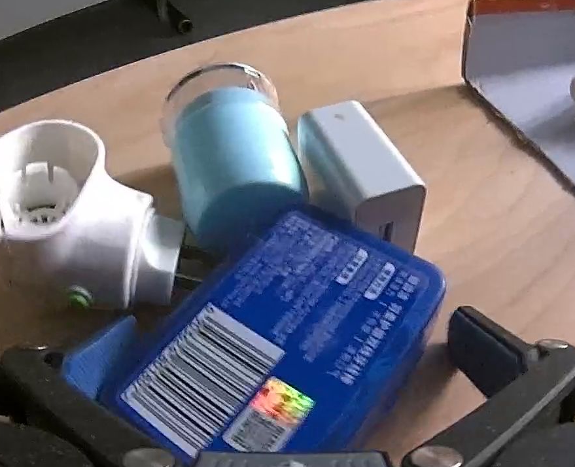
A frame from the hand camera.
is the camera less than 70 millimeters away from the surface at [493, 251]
no
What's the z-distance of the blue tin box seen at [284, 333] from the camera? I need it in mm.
113 millimeters
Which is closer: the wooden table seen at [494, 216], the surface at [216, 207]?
the surface at [216, 207]
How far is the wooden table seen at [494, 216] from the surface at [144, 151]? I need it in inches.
6.1 inches
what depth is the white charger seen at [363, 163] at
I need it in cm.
14.2 centimeters
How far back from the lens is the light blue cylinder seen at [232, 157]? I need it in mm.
145 millimeters
